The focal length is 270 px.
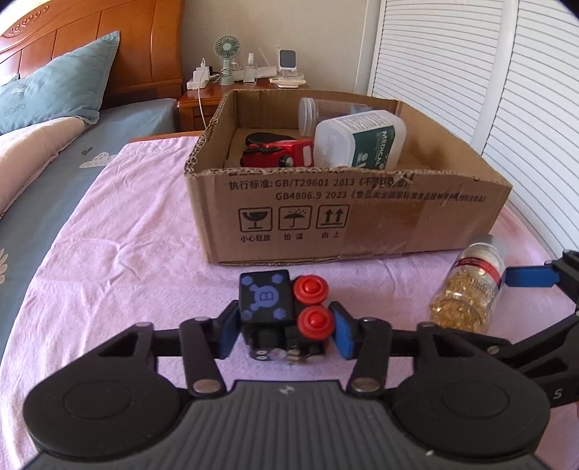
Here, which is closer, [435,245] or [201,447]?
[201,447]

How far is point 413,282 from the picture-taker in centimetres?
18.8

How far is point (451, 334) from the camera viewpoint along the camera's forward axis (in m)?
0.080

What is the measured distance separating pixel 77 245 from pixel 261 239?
0.584 ft

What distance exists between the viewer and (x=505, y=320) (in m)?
0.161

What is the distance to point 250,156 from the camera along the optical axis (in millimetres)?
220

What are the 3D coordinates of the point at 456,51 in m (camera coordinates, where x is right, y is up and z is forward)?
(0.489, 0.550, 0.506)

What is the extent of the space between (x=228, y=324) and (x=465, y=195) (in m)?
0.180

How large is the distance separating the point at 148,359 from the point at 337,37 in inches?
52.74

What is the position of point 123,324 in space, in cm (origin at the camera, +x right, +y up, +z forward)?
(-10.8, -5.5, 15.0)

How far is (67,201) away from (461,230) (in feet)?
1.944

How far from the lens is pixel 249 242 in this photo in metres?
0.176

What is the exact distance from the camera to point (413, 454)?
3.5 cm

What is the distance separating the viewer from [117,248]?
197 mm

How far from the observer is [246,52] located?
37.33 inches

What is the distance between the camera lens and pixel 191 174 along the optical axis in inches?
5.44

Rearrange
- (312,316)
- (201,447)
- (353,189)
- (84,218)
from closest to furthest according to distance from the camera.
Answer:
(201,447)
(312,316)
(353,189)
(84,218)

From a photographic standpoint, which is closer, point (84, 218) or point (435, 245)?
point (435, 245)

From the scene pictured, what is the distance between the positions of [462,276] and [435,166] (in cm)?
18.7

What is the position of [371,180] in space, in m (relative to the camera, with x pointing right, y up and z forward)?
(0.051, 0.037, 0.152)

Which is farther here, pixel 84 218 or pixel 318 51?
pixel 318 51

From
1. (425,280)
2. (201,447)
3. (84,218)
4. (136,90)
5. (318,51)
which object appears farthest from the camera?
(318,51)

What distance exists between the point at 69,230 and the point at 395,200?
0.294 metres
